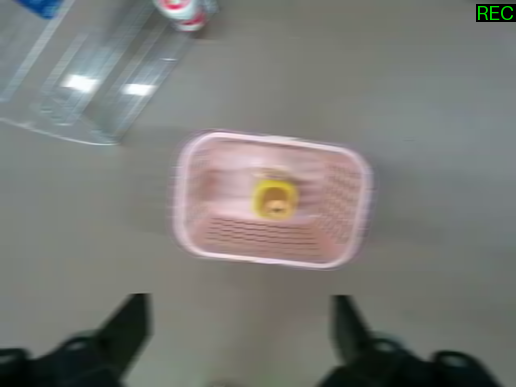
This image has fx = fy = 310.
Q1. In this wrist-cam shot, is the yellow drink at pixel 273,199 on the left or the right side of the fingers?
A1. right

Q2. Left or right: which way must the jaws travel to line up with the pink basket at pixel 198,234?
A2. left

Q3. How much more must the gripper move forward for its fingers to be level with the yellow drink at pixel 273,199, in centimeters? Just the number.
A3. 30.7

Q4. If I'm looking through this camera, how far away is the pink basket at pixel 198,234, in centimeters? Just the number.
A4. 52.6

